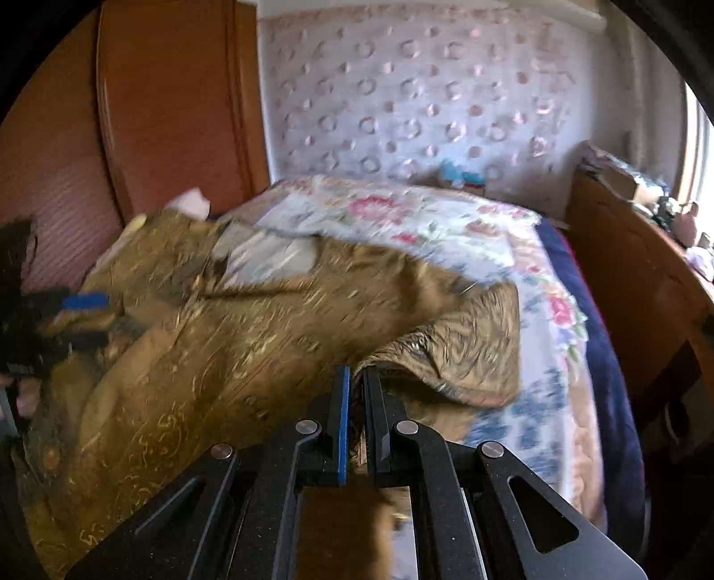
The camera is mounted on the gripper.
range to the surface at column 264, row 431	0.155 m.
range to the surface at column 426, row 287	0.268 m.
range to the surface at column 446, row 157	1.698 m.
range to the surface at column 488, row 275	0.732 m.
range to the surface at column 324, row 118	1.741 m.
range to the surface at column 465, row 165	1.681 m.
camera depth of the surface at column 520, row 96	1.196 m.
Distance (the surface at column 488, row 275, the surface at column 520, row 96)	1.518 m.
